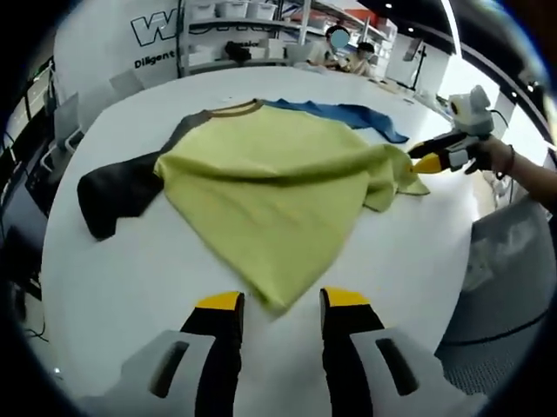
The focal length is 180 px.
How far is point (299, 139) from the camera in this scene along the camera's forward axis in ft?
0.894

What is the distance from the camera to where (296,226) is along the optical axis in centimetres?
16.9

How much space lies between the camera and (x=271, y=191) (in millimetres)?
193

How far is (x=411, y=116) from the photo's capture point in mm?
587

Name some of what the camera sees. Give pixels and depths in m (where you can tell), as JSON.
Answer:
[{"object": "yellow shirt", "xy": [270, 187], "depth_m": 0.197}, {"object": "white bench", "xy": [113, 287]}]

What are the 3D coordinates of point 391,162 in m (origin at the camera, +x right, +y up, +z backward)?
(0.141, 0.060, -0.204)

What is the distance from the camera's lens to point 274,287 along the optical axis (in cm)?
13.0

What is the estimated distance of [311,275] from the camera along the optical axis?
14.0 centimetres

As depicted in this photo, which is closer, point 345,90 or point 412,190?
point 412,190

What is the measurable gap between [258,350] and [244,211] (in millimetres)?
123

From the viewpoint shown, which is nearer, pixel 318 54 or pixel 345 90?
pixel 345 90

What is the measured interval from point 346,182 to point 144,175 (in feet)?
0.780

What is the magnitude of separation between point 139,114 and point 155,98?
153 mm

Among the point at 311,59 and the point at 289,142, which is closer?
the point at 289,142

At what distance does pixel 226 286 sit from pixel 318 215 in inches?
4.23

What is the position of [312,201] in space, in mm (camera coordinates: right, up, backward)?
(31, 7, -191)

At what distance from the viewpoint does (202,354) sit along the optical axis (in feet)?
0.156

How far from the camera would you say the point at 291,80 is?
1.996ft
